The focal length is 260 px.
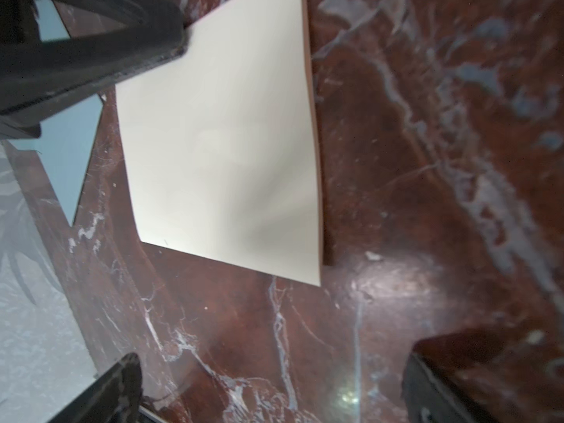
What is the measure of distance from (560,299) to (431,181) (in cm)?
4.0

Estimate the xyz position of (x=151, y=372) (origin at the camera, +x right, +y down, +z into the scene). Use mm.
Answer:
(-147, 169, 289)

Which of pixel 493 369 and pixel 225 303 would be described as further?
pixel 225 303

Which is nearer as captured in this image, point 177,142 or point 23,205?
point 177,142

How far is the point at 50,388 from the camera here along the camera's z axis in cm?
49.2

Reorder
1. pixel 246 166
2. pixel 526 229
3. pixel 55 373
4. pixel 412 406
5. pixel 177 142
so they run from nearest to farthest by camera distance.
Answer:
pixel 526 229 < pixel 412 406 < pixel 246 166 < pixel 177 142 < pixel 55 373

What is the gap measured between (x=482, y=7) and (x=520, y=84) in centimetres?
1.9

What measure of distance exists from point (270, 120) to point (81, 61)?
0.07 m

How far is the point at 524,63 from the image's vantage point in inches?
2.44

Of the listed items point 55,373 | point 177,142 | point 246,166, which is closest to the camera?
point 246,166

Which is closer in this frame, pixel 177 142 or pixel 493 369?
pixel 493 369

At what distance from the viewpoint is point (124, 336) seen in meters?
0.32

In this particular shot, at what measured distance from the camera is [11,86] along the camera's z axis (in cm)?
8.3

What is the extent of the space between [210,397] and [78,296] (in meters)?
0.36

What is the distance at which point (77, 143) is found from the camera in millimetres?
239

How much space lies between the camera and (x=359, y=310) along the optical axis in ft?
0.34

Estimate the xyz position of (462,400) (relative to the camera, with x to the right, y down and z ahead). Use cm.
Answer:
(4.8, 4.7, 7.2)

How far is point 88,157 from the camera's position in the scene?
23.3 centimetres

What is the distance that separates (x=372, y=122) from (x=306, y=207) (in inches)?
1.49

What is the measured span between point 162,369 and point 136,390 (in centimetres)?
21.2

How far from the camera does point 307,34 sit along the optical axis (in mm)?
89

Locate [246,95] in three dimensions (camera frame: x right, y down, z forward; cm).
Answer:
(-1.5, -4.5, 10.9)

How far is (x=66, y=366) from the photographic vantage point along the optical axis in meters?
0.52
